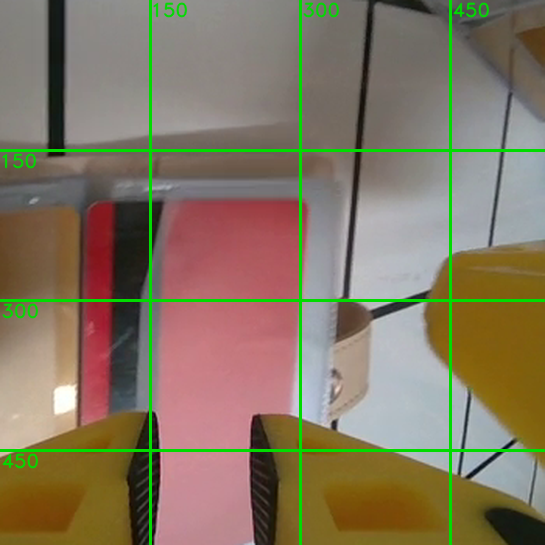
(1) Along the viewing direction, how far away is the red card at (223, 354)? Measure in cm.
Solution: 14
